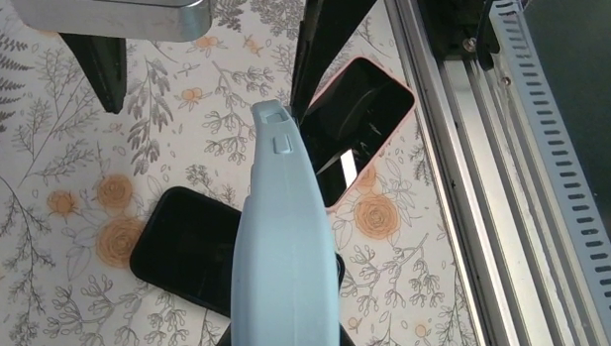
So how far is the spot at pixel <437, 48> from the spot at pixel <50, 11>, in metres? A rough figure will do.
They're about 0.40 metres apart.
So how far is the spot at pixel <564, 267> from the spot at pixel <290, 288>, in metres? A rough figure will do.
They're about 0.40 metres apart.
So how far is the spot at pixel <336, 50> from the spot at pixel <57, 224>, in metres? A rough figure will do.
They're about 0.26 metres apart.
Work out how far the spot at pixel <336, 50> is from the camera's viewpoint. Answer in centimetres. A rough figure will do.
The depth is 16 centimetres.
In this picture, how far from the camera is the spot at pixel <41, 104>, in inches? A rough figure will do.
Looks like 13 inches.
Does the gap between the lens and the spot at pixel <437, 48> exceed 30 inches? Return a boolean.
False
